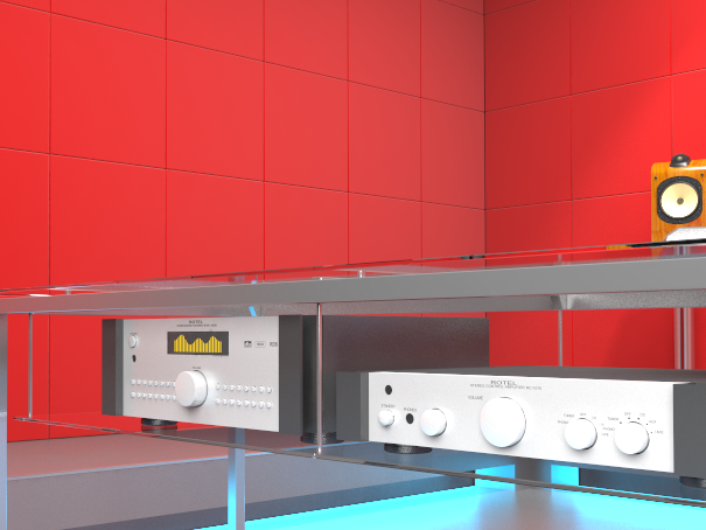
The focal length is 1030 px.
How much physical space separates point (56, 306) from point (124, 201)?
230cm

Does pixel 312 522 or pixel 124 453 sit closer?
pixel 124 453

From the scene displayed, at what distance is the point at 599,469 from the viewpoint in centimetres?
104

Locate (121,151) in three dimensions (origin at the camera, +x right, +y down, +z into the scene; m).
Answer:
(-0.86, -0.42, 3.80)

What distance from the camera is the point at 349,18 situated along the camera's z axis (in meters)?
4.72

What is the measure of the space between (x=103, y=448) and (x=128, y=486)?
46 cm

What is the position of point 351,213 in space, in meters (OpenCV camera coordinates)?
(-0.01, -0.23, 4.67)

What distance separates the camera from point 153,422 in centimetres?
150

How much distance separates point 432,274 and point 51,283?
2.76 m

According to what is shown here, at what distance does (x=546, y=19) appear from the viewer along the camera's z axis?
5180 millimetres

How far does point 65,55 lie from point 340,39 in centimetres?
142

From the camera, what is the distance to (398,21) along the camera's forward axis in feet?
16.3

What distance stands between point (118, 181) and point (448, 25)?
215 cm

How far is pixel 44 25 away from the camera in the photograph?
360 centimetres

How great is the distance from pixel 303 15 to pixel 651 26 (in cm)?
156

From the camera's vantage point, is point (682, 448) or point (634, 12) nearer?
point (682, 448)

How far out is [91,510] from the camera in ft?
8.93

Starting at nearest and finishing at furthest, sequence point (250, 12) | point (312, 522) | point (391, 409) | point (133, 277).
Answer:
point (391, 409), point (312, 522), point (133, 277), point (250, 12)

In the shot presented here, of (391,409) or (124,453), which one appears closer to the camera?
(391,409)

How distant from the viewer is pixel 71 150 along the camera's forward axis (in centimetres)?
365

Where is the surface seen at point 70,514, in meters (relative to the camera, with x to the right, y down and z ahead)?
(-0.75, 0.66, 2.67)

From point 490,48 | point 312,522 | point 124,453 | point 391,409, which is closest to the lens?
point 391,409

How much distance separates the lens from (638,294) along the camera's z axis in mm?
1463
